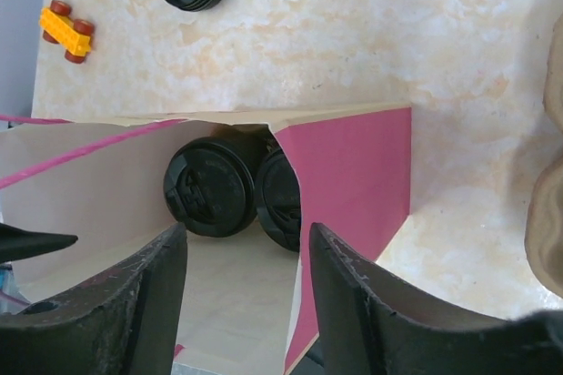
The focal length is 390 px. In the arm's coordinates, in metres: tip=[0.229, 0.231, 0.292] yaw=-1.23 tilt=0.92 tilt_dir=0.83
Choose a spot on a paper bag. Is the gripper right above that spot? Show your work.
Paper bag: pixel (93, 199)
Spot straight below the gripper: (399, 173)
Gap right in the image: about -0.193 m
Gap up in the image: about -0.015 m
Image right, in the arm's axes = (cos(yaw), sin(yaw)) = (cos(-1.23), sin(-1.23)) = (0.334, -0.942)
Image up, in the arm's axes = (-sin(yaw), cos(yaw)) = (0.942, 0.334)
Move = gap right * image right + gap up * image up = -0.193 * (0.334, -0.942) + (-0.015) * (0.942, 0.334) = (-0.079, 0.177) m
Goal = tip + move = (0.229, 0.231) + (-0.079, 0.177) = (0.150, 0.408) m
Length of the move = sqrt((-0.079)^2 + 0.177^2) = 0.194 m
Lined up (within 0.02 m)? 0.194 >= 0.02, so no
